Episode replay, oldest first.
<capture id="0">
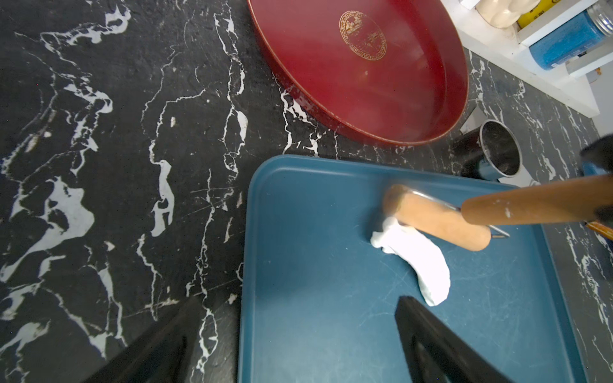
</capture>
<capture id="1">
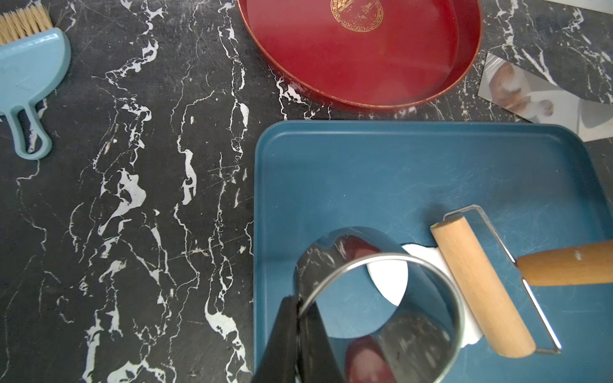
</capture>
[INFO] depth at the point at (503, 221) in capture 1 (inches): 8.7
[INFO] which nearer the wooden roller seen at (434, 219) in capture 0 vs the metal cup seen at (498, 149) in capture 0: wooden roller
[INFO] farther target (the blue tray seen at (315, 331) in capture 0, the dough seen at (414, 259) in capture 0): dough
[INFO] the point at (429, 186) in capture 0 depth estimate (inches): 9.6
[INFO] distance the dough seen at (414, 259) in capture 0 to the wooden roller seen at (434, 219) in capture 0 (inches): 1.5
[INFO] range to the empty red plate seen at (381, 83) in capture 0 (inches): 10.3
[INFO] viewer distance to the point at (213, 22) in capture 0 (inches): 8.1
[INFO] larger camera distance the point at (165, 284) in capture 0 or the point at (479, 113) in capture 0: point at (479, 113) in capture 0
